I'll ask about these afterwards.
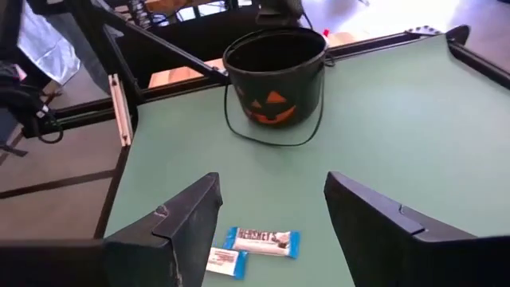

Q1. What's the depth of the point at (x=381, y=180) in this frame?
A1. About 37.8 centimeters

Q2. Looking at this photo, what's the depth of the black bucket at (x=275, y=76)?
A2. About 38.2 centimeters

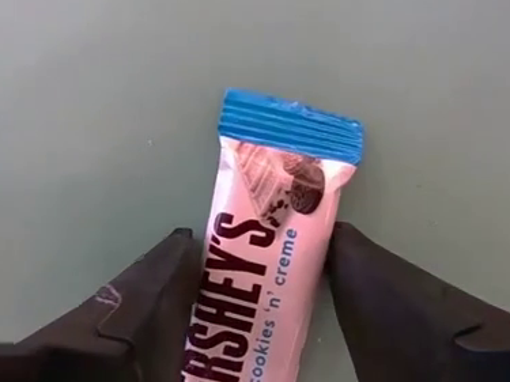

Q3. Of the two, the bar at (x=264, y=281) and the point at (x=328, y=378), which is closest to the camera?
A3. The bar at (x=264, y=281)

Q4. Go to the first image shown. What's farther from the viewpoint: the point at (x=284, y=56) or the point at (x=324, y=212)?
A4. The point at (x=284, y=56)

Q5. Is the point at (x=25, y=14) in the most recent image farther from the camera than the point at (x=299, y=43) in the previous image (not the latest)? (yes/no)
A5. No

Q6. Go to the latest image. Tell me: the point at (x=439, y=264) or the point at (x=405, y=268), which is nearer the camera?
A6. The point at (x=405, y=268)

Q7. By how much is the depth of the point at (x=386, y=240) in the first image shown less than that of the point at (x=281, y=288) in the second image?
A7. 2.5 centimeters

